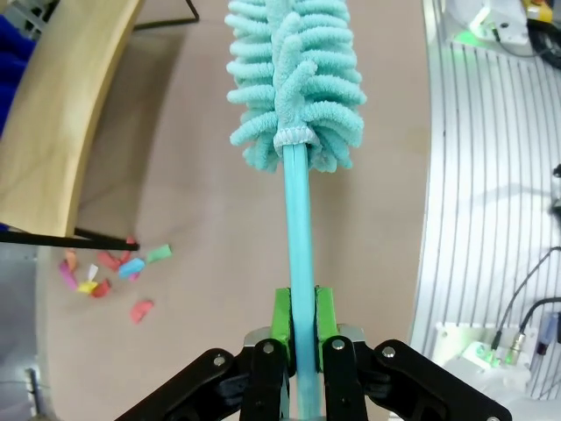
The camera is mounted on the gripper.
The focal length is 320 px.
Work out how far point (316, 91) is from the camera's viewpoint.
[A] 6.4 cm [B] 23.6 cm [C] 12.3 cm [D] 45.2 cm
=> C
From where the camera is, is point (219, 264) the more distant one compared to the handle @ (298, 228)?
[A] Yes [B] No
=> A
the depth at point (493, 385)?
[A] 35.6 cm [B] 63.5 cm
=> A
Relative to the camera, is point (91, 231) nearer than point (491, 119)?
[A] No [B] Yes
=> B
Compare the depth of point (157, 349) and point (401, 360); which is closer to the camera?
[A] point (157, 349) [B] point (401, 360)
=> B
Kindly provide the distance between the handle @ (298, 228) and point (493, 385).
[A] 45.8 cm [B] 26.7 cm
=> A
